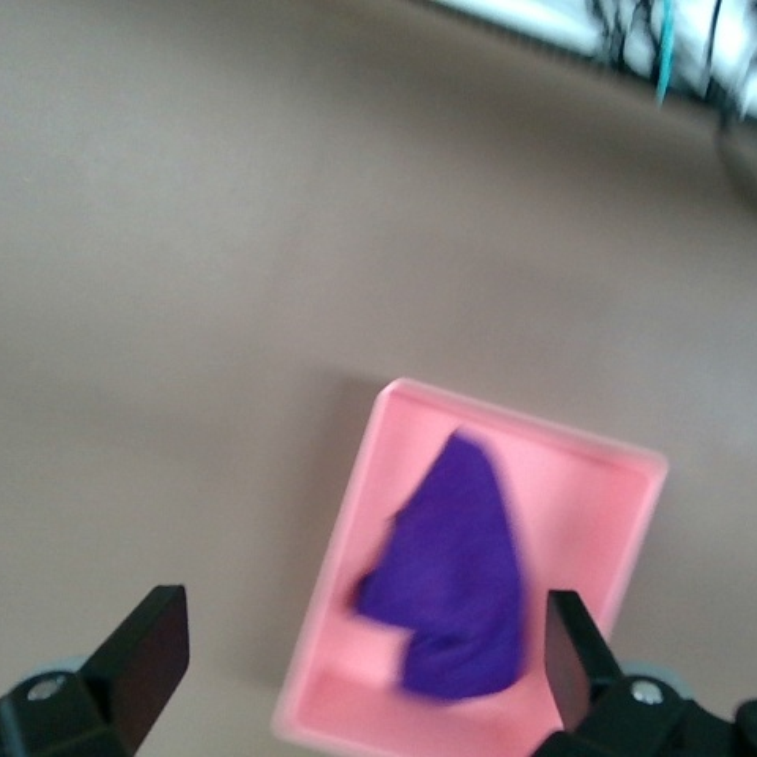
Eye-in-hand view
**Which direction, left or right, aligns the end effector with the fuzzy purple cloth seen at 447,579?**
Right, I think.

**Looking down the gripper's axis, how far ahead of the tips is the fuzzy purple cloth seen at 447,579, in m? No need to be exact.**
0.39 m from the fingertips.

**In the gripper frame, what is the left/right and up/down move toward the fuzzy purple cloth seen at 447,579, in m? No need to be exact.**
You'd move 0.05 m to the right and 0.17 m down.

